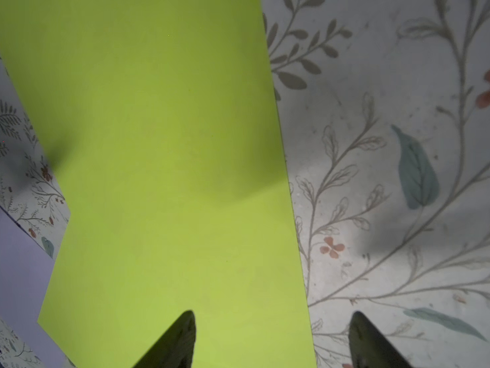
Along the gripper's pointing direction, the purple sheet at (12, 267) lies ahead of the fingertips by 6.3 inches.
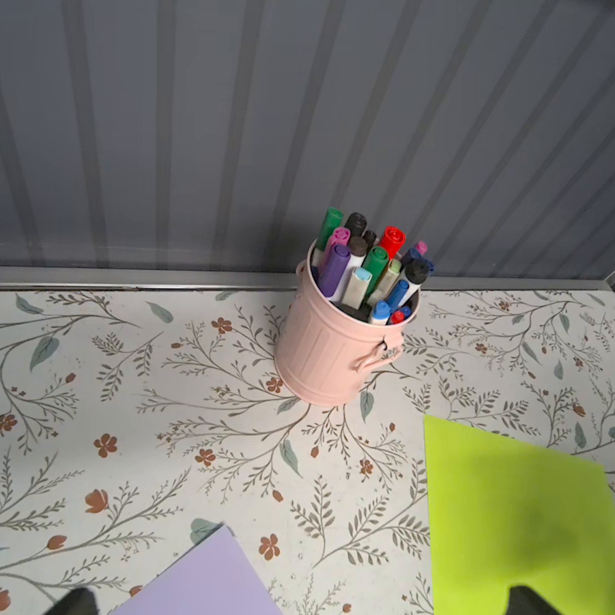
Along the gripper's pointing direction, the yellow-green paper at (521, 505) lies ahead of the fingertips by 9.3 inches.
